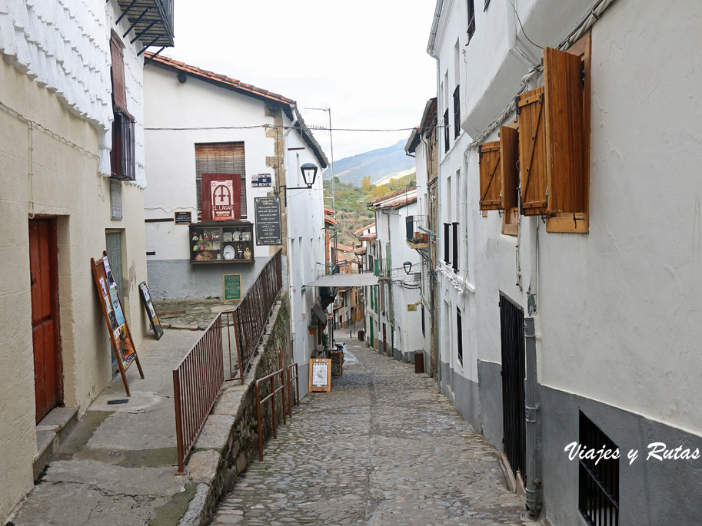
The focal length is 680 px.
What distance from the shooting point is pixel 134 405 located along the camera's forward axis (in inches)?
299

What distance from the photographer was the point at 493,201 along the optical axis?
7003mm

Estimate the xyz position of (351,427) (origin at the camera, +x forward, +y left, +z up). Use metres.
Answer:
(10.55, 0.00, -2.57)

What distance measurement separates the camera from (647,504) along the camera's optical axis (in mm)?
3343

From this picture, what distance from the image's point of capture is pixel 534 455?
18.3 ft

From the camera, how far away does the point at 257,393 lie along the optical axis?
8312 millimetres

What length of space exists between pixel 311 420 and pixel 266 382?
188 centimetres

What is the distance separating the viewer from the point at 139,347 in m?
10.7

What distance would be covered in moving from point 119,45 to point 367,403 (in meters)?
8.24

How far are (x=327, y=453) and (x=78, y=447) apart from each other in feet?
10.6

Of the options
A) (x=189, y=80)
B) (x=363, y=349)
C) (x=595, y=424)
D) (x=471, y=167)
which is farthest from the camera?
(x=363, y=349)

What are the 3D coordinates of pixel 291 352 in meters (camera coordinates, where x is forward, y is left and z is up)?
(15.64, 1.37, -2.07)

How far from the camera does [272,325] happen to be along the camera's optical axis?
1225 cm

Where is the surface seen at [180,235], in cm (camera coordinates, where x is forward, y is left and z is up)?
(1504, 381, 62)

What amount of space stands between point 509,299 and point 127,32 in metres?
7.28

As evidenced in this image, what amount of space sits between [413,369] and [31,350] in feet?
63.8

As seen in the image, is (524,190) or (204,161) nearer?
(524,190)

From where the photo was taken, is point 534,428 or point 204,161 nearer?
point 534,428

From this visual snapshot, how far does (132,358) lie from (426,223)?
13.4 m

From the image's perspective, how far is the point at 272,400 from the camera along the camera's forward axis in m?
9.34

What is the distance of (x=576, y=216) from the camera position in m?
4.53

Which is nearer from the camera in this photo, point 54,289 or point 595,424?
point 595,424

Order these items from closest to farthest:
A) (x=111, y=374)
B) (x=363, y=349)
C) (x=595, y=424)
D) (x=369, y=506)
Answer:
1. (x=595, y=424)
2. (x=369, y=506)
3. (x=111, y=374)
4. (x=363, y=349)
